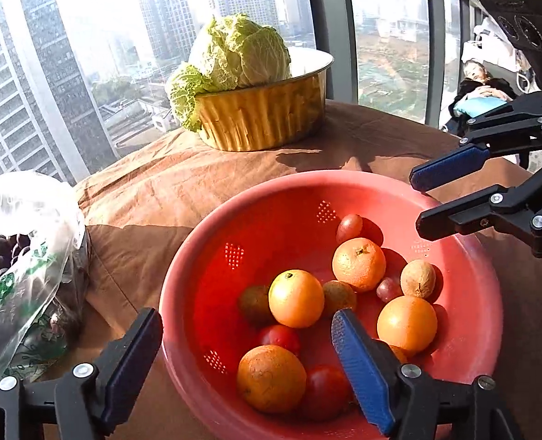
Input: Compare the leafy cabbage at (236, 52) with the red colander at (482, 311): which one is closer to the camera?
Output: the red colander
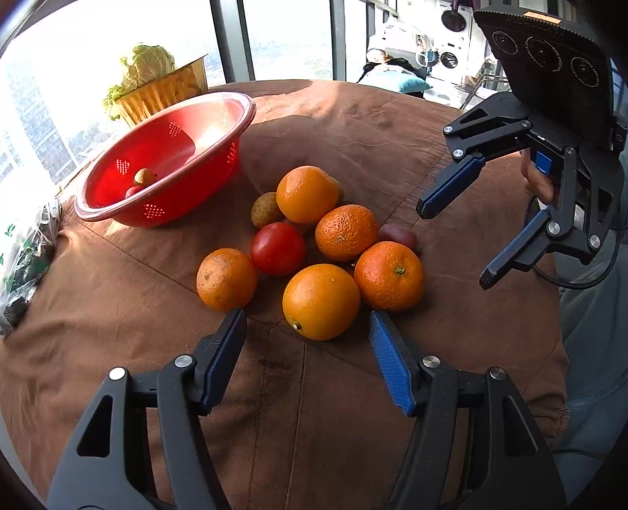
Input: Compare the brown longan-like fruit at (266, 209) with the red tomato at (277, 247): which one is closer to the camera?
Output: the red tomato
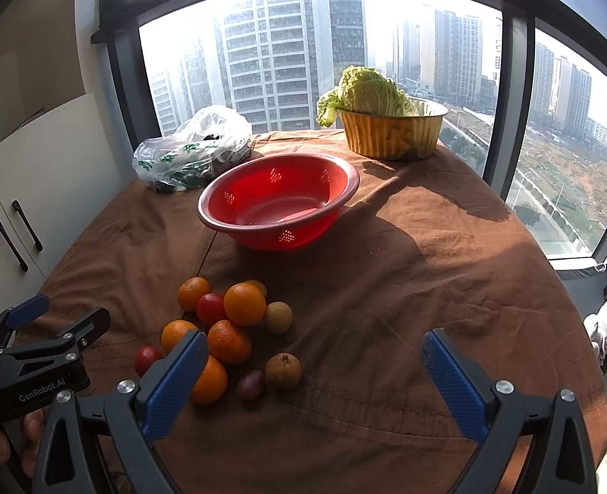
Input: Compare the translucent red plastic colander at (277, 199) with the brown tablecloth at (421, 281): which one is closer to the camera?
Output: the brown tablecloth
